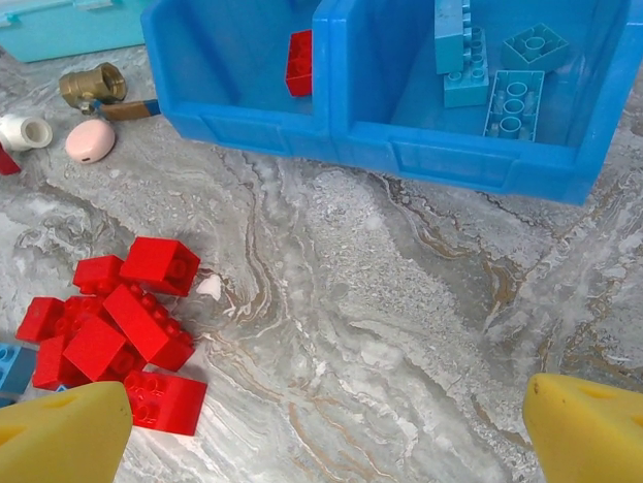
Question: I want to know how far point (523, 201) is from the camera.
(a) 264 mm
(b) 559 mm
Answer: (a) 264 mm

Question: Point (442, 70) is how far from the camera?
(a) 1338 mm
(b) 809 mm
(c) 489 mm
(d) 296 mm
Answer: (d) 296 mm

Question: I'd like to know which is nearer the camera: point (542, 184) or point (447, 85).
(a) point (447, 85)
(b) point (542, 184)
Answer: (b) point (542, 184)

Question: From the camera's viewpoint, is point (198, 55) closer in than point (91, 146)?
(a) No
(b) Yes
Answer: (b) Yes

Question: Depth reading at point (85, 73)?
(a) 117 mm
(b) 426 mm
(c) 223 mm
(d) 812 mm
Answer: (b) 426 mm

